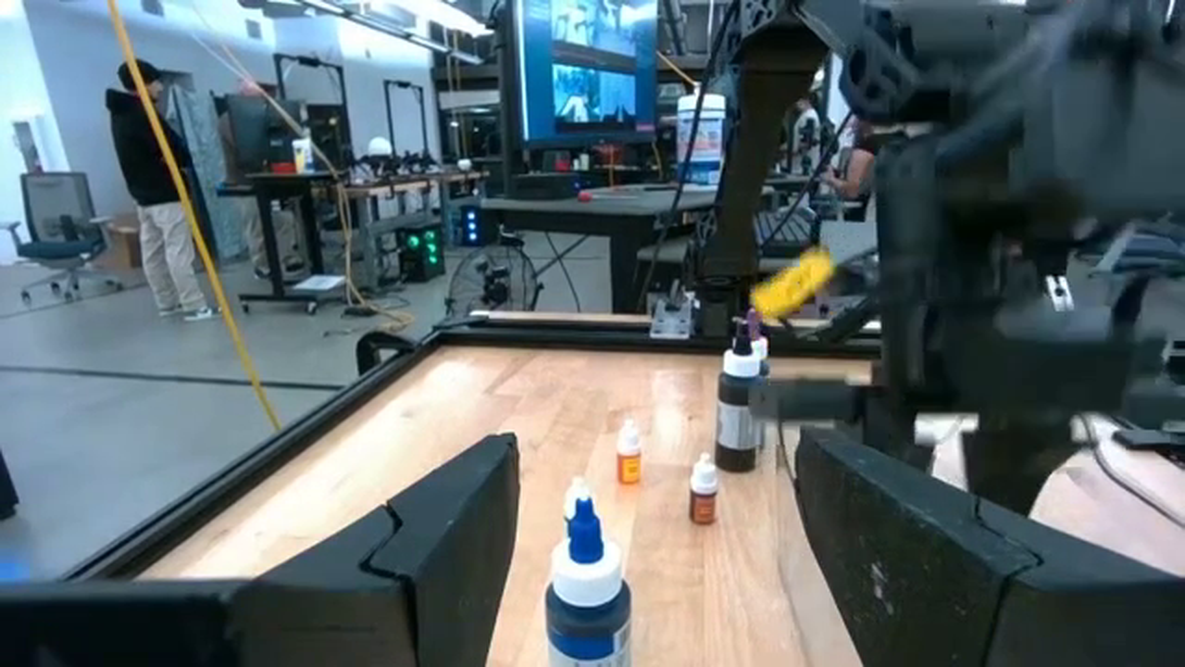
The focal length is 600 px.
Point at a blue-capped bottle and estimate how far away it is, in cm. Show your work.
Pixel: (589, 590)
Opposite edges: (552, 573), (621, 573)
Size in pixels = 621 − 552 = 69 px
True size ≈ 2.6 cm
Depth = focal length × true size / size in pixels = 600 × 2.6 / 69 = 22.6 cm
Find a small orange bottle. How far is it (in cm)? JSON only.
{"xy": [626, 438], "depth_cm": 46.7}
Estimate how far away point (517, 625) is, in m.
0.324
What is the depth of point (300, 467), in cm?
48.8
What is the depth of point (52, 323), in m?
3.778
